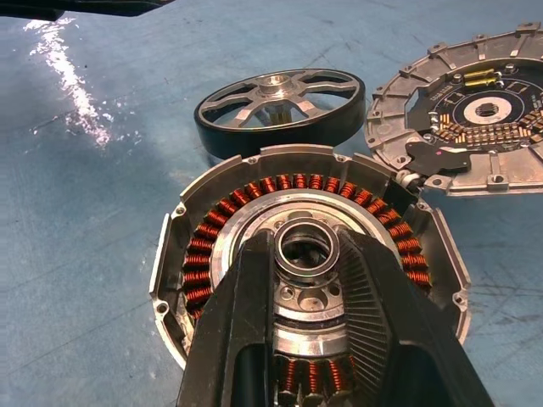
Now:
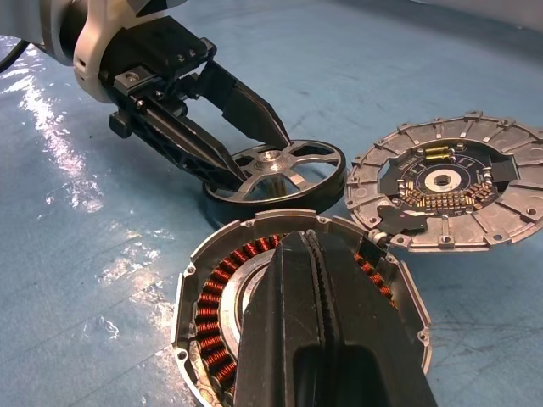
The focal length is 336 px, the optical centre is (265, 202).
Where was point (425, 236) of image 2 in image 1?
[468, 177]
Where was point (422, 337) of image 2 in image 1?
[459, 300]
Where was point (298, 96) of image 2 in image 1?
[321, 25]
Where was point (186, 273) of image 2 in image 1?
[174, 214]
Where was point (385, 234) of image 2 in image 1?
[417, 175]
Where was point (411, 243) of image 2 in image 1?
[450, 186]
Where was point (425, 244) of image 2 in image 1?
[469, 186]
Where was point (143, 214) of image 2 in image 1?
[138, 150]
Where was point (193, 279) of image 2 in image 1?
[183, 221]
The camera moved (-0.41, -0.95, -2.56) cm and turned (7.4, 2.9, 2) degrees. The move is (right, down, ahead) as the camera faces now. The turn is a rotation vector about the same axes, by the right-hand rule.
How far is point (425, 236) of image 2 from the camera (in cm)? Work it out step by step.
Same point in image 1: (468, 177)
Lens distortion: small
With the camera's turn undone = (468, 177) rotated by (-7.4, -2.9, -2) degrees = (445, 214)
Disparity in y = 214 - 236 = -22 px
Pixels from centre = 214 - 202 = 12 px
Depth = (focal length × move down - pixels from centre × move ahead) / disparity = (336 × (-0.95) - 12 × (-2.56)) / (-22) = (-319.2 - (-30.72)) / (-22) = -288.48 / (-22) = 13.1 cm
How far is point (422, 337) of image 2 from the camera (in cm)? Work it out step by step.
Same point in image 1: (459, 300)
Lens distortion: small
With the camera's turn undone = (459, 300) rotated by (-7.4, -2.9, -2) degrees = (449, 339)
Disparity in x = 449 - 422 = 27 px
Pixels from centre = 449 - 265 = 184 px
Depth = (focal length × move right - pixels from centre × move ahead) / disparity = (336 × (-0.41) - 184 × (-2.56)) / 27 = (-137.76 - (-471.04)) / 27 = 333.28 / 27 = 12.3 cm
